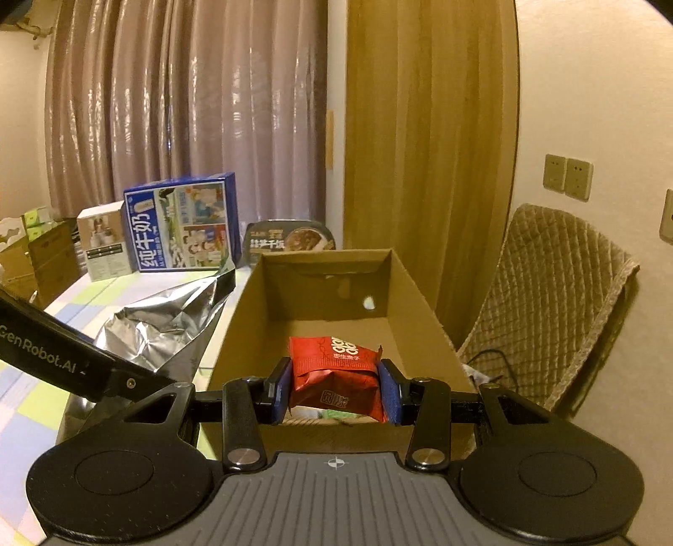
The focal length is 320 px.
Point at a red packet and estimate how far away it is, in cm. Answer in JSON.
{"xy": [335, 372], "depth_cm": 12.6}
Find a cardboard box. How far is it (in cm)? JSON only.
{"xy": [104, 232], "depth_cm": 63.4}
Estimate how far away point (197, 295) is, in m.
0.17
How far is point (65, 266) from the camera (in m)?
1.11
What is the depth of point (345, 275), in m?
0.51
